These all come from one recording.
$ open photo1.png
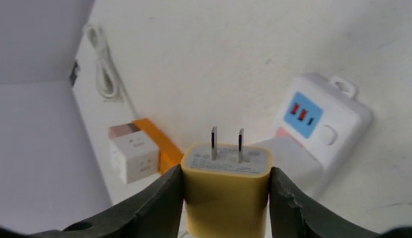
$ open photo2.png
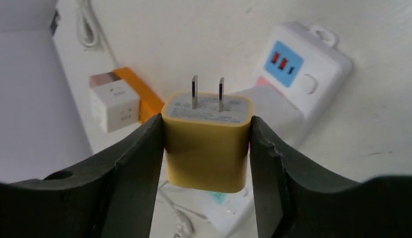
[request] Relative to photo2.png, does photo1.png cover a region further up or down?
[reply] up
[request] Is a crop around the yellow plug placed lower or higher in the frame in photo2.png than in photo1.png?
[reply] higher
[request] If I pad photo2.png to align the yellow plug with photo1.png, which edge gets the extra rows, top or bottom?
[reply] top
